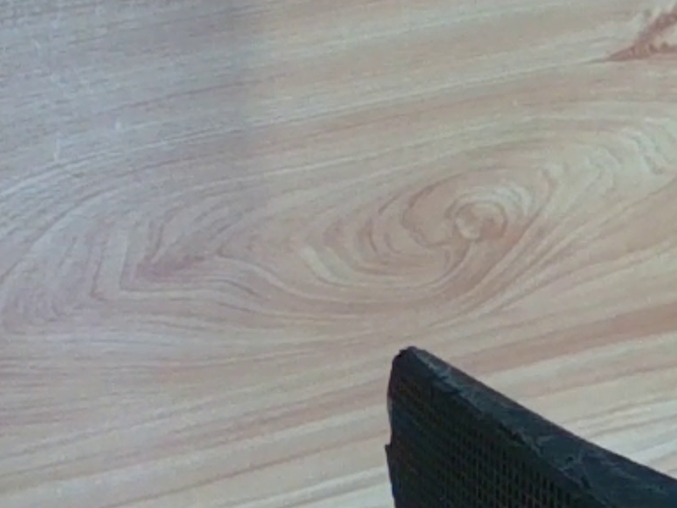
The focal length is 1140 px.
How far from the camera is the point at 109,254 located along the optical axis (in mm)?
237

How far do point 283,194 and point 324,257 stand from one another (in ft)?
0.06

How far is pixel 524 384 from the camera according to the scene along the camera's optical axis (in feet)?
1.03

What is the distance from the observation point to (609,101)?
0.989 ft

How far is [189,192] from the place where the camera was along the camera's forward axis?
244 mm

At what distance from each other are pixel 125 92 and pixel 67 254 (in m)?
0.04

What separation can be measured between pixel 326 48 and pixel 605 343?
0.401 feet

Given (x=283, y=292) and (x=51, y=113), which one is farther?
(x=283, y=292)

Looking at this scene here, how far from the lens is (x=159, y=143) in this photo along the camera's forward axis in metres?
0.24

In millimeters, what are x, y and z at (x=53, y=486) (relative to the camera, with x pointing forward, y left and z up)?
(245, 62, -51)

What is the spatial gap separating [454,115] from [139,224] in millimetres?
81

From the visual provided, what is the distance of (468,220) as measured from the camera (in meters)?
0.29

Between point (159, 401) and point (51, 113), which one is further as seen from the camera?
point (159, 401)

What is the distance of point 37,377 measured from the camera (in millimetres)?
236

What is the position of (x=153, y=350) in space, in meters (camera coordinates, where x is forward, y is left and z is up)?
(0.250, 0.041, -0.021)

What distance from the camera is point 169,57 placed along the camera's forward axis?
23.3 centimetres

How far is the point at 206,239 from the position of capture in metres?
0.25

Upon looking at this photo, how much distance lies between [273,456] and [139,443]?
0.04 metres

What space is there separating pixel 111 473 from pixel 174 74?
9.0 centimetres

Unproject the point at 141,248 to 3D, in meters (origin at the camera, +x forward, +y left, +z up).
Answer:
(0.241, 0.042, 0.001)
